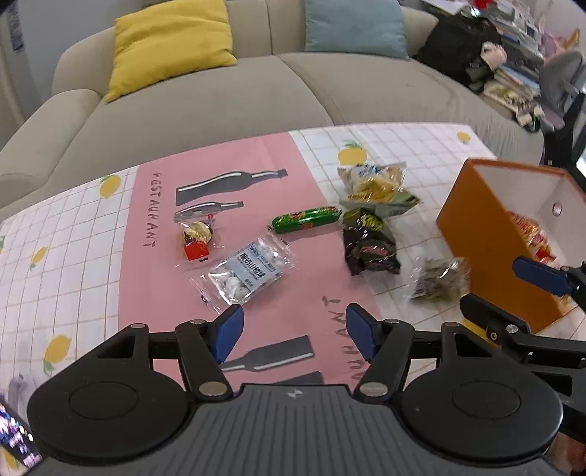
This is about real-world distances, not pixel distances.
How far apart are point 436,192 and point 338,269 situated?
0.752 feet

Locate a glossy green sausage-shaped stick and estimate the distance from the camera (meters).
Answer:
[306,220], 0.329 meters

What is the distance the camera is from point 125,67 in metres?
0.61

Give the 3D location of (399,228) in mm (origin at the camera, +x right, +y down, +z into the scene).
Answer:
(138, -23, 348)

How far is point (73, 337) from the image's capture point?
24.0cm

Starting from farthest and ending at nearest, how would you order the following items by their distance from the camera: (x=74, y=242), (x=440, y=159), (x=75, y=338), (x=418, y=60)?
(x=418, y=60) → (x=440, y=159) → (x=74, y=242) → (x=75, y=338)

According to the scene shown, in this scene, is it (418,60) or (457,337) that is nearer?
(457,337)

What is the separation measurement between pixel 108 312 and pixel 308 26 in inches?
42.94

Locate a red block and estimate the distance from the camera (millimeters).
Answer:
(196, 240), 302 millimeters

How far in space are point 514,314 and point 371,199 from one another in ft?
0.71

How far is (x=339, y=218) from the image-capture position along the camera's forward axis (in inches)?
13.97

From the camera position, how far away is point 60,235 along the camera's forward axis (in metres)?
0.33

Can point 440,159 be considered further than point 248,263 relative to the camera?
Yes

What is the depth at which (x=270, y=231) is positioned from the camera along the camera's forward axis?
1.118 ft

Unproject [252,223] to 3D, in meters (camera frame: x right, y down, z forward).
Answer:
(-0.055, -0.029, 0.349)

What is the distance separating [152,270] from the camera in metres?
0.30

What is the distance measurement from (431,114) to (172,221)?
2.130ft

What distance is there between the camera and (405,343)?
0.276 ft

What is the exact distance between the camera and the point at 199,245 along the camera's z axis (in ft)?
0.98
